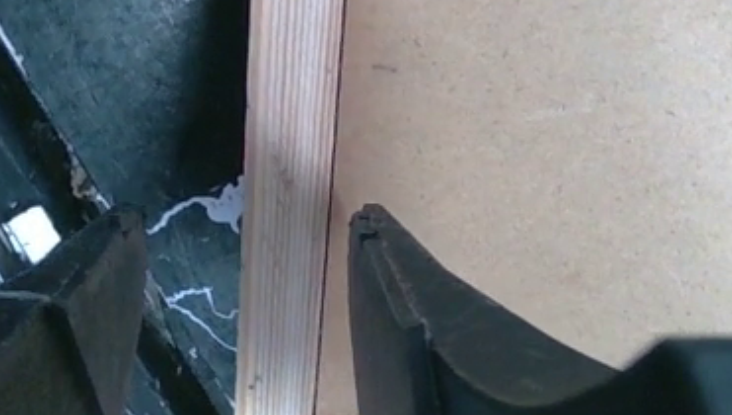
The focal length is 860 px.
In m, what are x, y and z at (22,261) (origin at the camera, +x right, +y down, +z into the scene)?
(-0.076, 0.012, 0.183)

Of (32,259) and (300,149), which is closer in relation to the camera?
(300,149)

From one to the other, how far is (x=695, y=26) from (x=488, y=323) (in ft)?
0.289

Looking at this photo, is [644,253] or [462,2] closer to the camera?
[462,2]

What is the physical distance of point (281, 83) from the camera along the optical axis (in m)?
0.151

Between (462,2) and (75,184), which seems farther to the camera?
(75,184)

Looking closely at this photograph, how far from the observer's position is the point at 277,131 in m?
0.155

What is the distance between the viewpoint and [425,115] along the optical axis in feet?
0.528

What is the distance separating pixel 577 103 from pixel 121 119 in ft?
0.289

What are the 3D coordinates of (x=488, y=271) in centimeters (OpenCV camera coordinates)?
(2.4, 1.2, 17.4)

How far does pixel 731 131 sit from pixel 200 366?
119 millimetres

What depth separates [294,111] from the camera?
154 millimetres

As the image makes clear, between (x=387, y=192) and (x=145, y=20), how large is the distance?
5.7 centimetres

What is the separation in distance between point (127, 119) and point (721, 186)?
115 mm

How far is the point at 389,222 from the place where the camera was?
0.135 metres

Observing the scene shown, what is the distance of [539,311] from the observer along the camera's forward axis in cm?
17.8

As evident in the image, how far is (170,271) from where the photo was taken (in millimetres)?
182

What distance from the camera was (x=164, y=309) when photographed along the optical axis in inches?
7.31

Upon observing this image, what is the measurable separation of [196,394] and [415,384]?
129 millimetres

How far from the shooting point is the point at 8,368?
77mm

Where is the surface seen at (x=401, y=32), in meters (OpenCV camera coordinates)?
(0.006, -0.032, 0.154)
